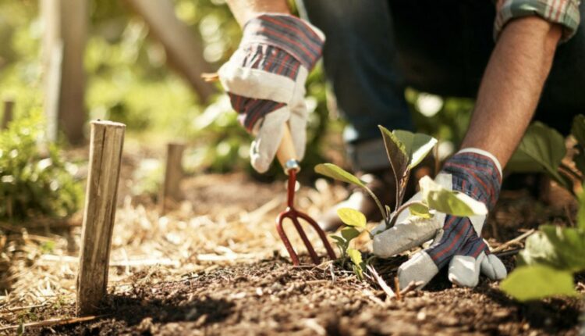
Q1. In the real world, how wide is the leather work glove at [272, 82]? Give it in centimeters. Use a full sentence.
A1. The physical width of the leather work glove at [272, 82] comes out to 10.5 centimetres.

